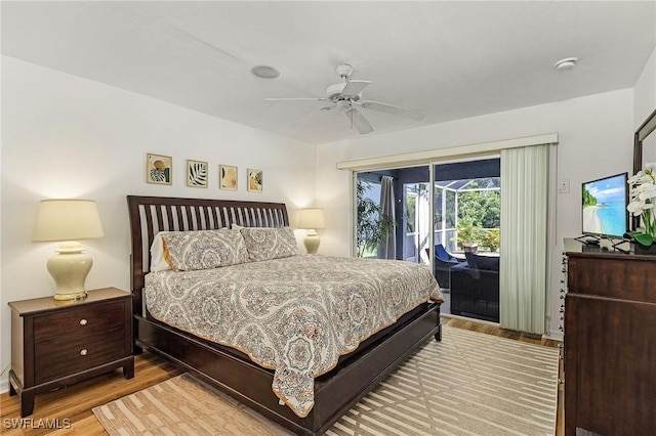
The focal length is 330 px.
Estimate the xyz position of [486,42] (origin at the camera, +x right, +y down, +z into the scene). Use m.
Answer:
(1.15, -1.28, 2.38)

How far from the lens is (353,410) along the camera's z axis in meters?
2.27

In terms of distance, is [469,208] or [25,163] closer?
[25,163]

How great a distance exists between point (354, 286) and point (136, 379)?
6.61 feet

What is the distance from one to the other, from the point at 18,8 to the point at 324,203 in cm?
418

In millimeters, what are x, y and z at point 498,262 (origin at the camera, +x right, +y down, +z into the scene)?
(2147, 561, 4121)

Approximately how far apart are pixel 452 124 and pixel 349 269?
2.61 meters

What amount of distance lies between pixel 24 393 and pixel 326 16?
10.5ft

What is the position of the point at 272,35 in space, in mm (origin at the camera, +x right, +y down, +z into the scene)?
(-389, -1275, 2283)

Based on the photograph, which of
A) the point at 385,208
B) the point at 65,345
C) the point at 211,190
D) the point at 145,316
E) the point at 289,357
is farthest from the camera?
the point at 385,208

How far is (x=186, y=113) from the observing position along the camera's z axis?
380 centimetres

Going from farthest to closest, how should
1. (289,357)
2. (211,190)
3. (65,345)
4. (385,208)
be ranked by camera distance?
(385,208) → (211,190) → (65,345) → (289,357)

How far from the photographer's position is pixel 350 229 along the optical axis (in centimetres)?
537

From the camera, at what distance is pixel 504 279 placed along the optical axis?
392 cm

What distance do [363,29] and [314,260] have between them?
2.41 meters

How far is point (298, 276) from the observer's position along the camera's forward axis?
8.93 feet

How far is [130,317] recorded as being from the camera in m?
2.77

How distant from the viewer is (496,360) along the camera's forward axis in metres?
3.08

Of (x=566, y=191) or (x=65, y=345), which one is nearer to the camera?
(x=65, y=345)

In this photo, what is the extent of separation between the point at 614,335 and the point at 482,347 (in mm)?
1789

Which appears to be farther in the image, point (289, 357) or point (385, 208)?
point (385, 208)

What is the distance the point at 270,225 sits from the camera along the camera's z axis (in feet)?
15.2

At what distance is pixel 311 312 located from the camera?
1.91 metres
